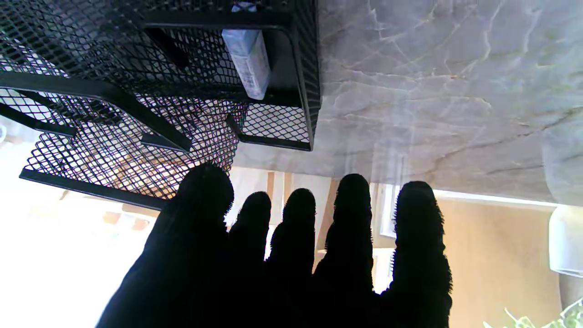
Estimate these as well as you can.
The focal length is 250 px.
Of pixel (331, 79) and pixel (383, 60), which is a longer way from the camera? That's pixel (331, 79).
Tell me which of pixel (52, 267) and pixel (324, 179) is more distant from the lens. Pixel (52, 267) is further.
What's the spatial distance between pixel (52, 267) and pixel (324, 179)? ~54.7 centimetres
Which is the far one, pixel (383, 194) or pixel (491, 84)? Pixel (383, 194) is more distant.
